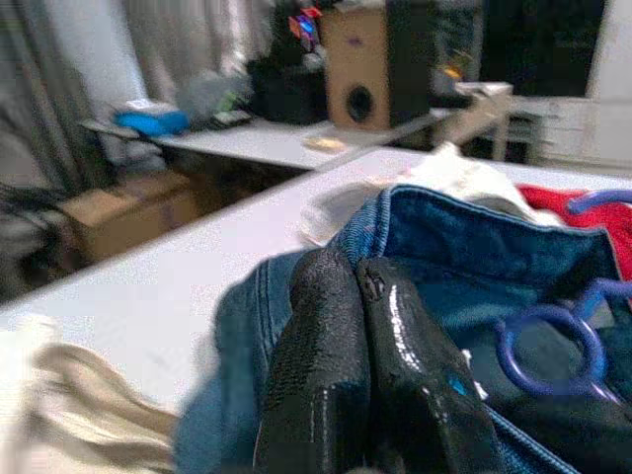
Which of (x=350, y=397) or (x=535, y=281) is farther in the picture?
(x=535, y=281)

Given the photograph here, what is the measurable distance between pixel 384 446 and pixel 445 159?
0.506 meters

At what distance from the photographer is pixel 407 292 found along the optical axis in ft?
0.241

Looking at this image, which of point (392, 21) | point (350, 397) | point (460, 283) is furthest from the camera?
point (392, 21)

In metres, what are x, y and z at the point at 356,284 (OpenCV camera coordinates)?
(0.008, 0.009, 0.080)

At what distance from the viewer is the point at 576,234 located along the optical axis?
0.556 ft

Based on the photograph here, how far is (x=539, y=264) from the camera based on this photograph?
0.554 ft

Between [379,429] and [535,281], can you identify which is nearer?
[379,429]

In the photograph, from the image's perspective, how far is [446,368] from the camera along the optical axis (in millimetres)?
61

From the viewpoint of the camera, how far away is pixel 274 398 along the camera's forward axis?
61 millimetres

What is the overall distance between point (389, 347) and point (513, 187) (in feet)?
1.470

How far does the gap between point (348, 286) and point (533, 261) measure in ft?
0.406

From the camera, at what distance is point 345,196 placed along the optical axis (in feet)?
1.587

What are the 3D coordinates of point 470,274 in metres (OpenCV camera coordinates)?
(0.058, 0.014, 0.154)

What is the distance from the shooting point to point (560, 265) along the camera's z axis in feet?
0.567

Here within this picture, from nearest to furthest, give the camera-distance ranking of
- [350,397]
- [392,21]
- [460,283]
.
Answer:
[350,397]
[460,283]
[392,21]

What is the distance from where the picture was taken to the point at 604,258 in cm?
17.5

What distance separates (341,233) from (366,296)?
0.038m

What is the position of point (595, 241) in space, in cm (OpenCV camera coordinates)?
(12.2, 0.2, 17.5)

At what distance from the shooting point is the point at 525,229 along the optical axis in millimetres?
159
